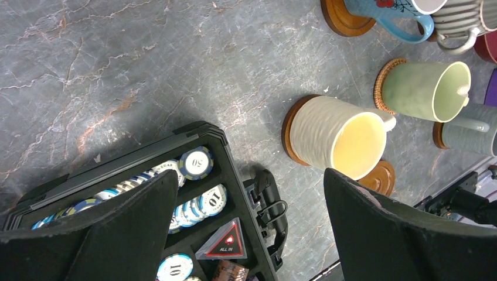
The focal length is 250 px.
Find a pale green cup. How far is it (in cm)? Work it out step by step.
Position in the image: (425, 86)
Edge pixels: (426, 62), (426, 119)
Span in the image = 119 - 62 = 57 px
True span: about 8.3 cm
Depth = focal length * true span / span in the image = 250 * 8.3 / 57 = 36.4 cm
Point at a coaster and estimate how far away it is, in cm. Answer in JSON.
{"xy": [351, 26], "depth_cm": 35.8}
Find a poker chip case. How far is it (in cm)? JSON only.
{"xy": [71, 188], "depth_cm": 22.6}
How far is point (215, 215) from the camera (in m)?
0.31
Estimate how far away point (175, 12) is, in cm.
26.9
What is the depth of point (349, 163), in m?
0.35
